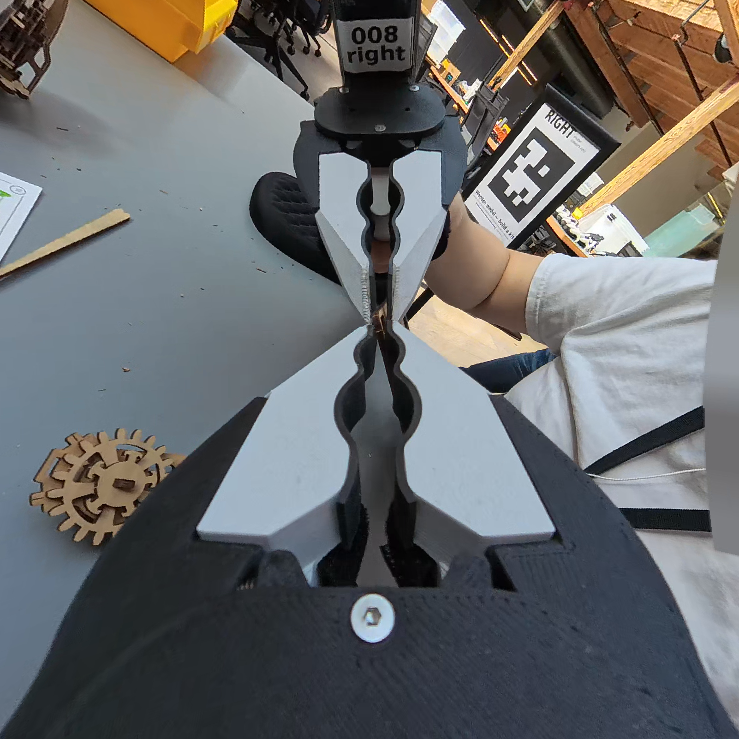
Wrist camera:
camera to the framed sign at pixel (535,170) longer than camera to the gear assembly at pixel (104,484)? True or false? True.
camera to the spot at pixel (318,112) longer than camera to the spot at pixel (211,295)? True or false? False.
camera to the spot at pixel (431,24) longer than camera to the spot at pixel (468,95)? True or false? False.
